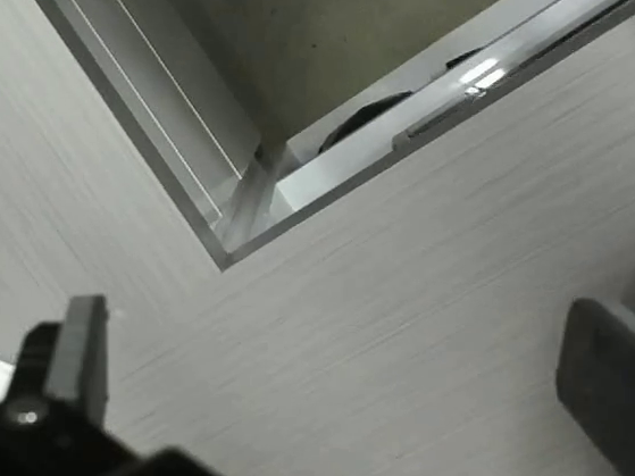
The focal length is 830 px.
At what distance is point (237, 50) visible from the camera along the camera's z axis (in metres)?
1.349

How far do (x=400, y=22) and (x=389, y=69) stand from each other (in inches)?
2.93

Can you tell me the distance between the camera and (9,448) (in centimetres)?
10.3

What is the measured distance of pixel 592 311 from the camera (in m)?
0.163

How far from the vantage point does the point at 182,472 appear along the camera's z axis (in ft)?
0.306

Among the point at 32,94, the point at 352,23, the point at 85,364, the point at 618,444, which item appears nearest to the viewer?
the point at 85,364

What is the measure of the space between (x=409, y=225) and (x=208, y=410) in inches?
6.15

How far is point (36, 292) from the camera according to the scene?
476 millimetres

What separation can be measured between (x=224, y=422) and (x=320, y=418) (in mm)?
55

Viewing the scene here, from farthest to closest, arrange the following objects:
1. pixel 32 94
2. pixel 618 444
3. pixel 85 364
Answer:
pixel 32 94
pixel 618 444
pixel 85 364

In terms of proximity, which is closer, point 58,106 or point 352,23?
point 58,106

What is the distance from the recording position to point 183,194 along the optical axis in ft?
1.538

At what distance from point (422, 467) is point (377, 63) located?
3.156 ft

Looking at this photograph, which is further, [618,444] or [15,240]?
[15,240]

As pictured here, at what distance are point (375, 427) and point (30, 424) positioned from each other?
0.387 metres

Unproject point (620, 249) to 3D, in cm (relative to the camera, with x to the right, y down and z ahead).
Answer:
(14.9, 0.6, 45.1)

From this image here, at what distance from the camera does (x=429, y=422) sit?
1.561 feet

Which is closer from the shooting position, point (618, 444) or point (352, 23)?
point (618, 444)

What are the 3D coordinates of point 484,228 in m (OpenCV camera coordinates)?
(0.084, -0.005, 0.451)

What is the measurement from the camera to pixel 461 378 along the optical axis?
470mm

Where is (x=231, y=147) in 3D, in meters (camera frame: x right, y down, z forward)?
(-0.102, -0.108, 0.981)

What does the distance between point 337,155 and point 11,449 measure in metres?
0.755

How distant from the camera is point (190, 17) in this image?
1.338 metres
